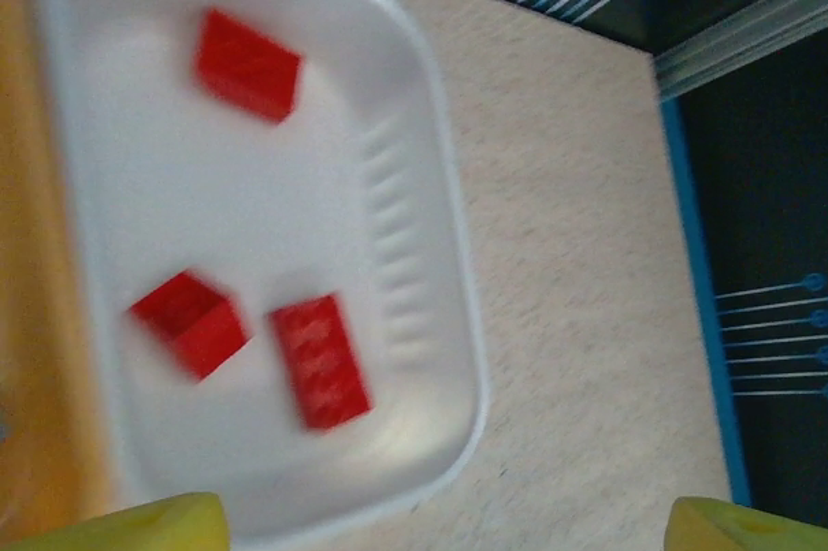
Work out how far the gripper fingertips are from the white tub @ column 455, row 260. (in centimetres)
18.7 cm
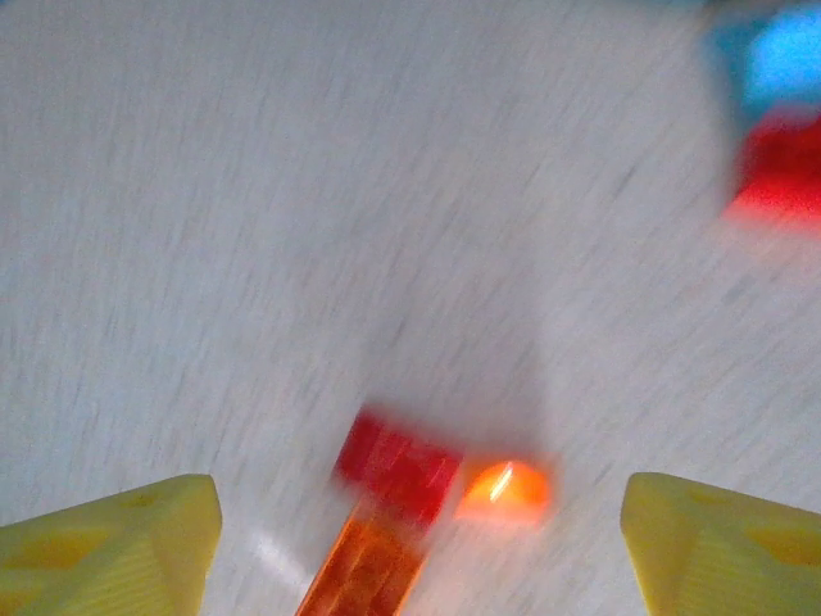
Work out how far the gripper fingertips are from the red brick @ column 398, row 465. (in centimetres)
9.8 cm
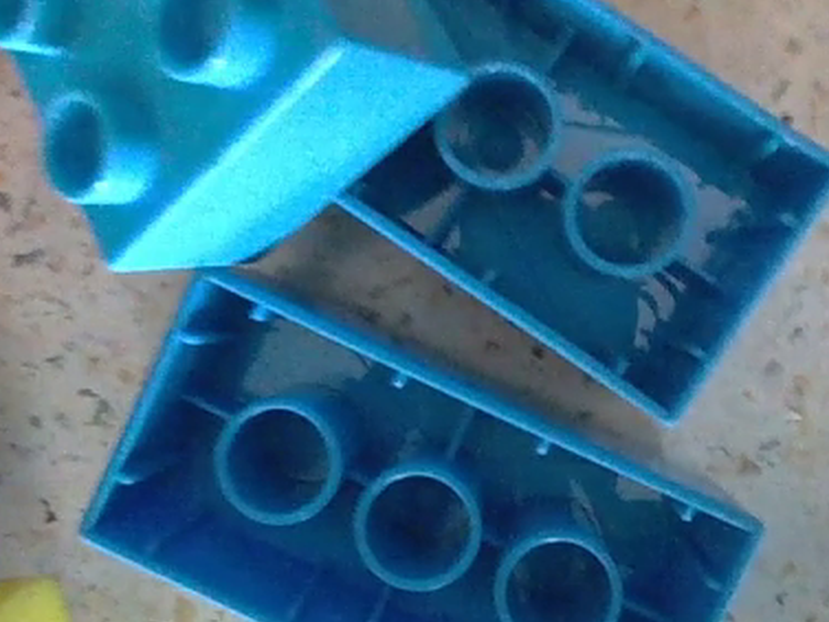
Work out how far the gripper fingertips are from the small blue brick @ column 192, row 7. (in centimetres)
6.8 cm
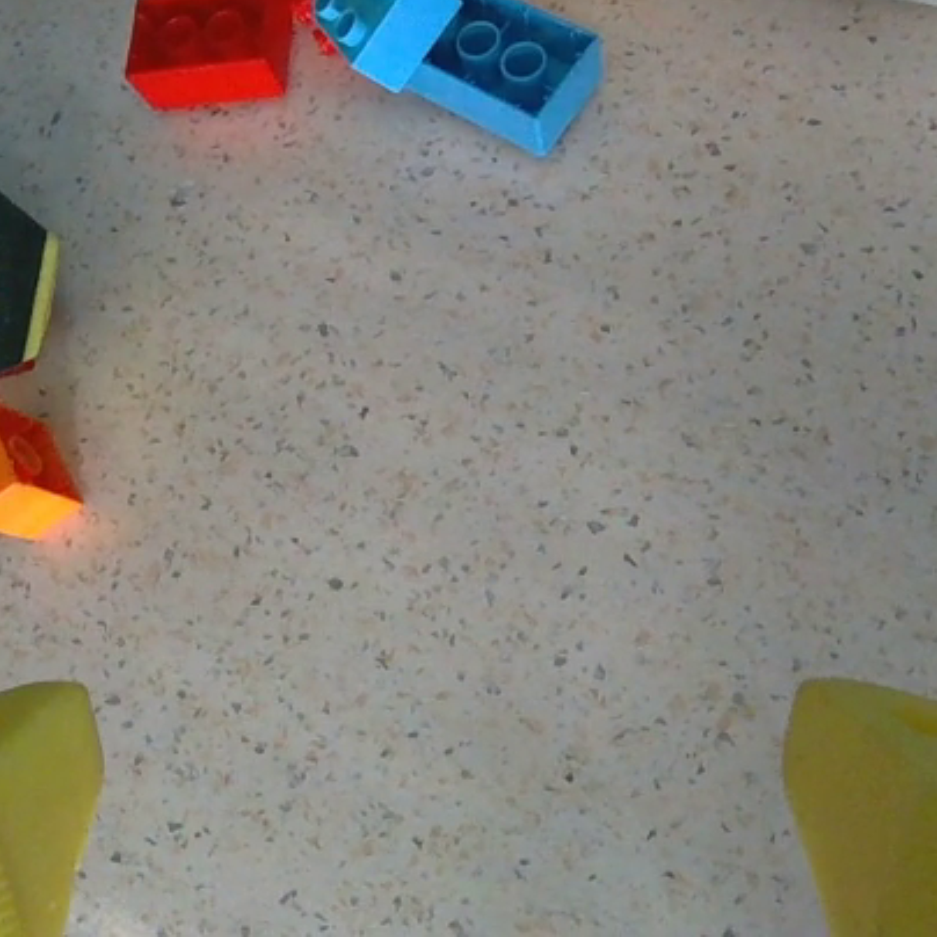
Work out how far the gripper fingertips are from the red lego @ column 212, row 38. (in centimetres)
25.1 cm
